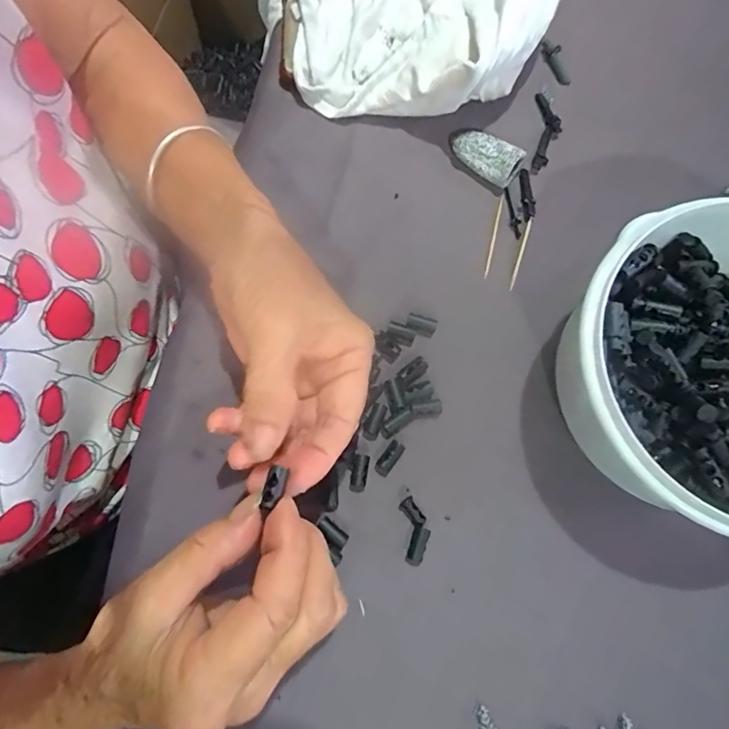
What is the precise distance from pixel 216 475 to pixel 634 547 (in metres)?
0.24

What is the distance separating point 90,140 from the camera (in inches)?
10.99

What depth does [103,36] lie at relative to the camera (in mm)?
267

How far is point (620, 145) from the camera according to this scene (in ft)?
1.13

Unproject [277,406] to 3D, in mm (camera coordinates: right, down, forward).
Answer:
(-37, 18, 207)

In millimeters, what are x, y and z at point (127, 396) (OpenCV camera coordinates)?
(-149, 20, 308)

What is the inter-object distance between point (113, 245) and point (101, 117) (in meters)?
0.08

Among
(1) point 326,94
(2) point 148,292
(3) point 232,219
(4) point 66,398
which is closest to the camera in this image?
(3) point 232,219

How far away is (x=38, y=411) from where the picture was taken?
0.25 meters

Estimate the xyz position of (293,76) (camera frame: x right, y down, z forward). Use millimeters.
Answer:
(-49, -198, 338)

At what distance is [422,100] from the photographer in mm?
319

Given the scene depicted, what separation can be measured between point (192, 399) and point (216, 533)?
115mm

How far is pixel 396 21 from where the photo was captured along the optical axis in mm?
327

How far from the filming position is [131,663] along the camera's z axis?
0.19m

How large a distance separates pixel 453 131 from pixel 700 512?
274 millimetres

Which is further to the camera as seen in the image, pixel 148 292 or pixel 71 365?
pixel 148 292

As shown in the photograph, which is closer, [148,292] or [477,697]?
[477,697]

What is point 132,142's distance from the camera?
0.29 metres

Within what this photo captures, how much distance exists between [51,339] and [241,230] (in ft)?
0.36

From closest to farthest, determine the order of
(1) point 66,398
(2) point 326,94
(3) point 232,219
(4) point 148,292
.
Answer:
(3) point 232,219 < (1) point 66,398 < (4) point 148,292 < (2) point 326,94

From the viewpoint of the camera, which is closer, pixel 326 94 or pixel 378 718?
pixel 378 718

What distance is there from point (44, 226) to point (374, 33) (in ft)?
0.81

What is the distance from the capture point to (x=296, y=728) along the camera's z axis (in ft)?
0.84
